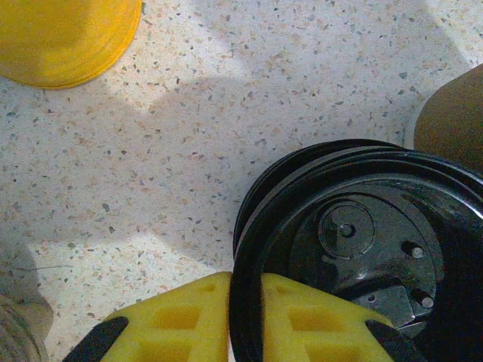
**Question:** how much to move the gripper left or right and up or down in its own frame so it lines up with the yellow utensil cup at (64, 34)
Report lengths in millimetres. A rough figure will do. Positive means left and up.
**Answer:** [70, 72]

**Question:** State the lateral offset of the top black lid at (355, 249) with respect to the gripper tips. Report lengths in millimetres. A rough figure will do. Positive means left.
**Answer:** -36

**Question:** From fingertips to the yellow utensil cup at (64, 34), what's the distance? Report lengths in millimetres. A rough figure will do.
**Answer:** 115

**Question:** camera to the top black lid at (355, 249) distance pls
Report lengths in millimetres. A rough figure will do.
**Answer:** 98

